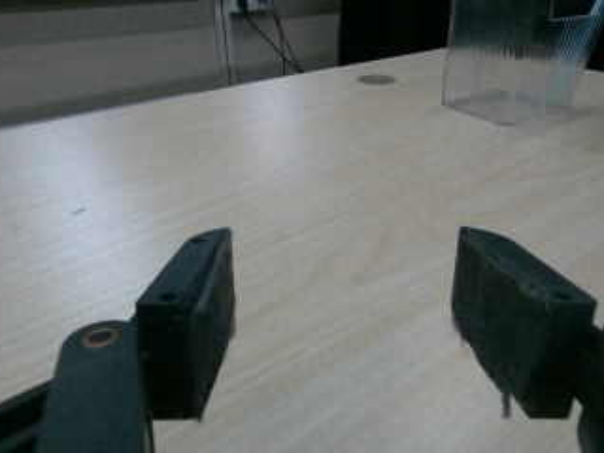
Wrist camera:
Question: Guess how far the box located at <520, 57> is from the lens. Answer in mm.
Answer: Approx. 321 mm

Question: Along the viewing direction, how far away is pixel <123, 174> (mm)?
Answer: Approx. 287 mm

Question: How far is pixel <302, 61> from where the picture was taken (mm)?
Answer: Approx. 1710 mm

